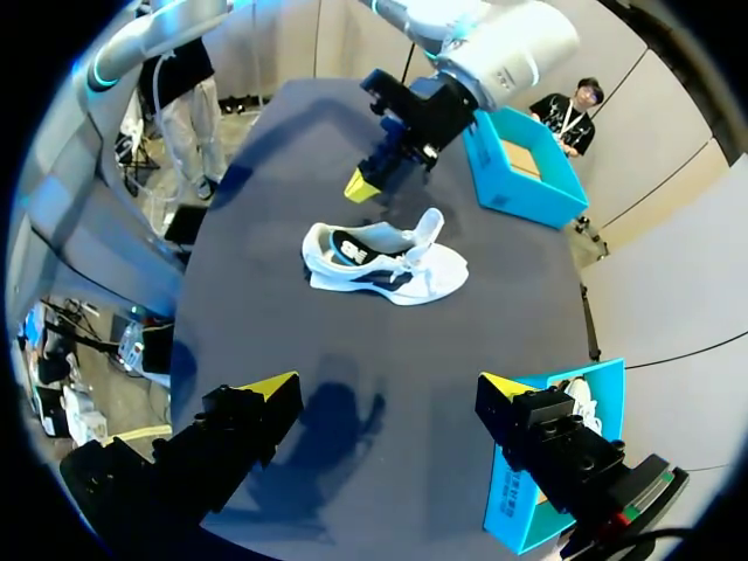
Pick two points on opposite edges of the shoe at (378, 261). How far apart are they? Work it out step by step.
Physical span ~ 25.5 cm
Edge pixels: (309, 271), (455, 252)
Apparent span = sqrt((455 - 309)**2 + (271 - 252)**2) = 147 px
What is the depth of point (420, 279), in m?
0.406
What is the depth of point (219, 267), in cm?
39.7
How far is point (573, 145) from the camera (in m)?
1.139
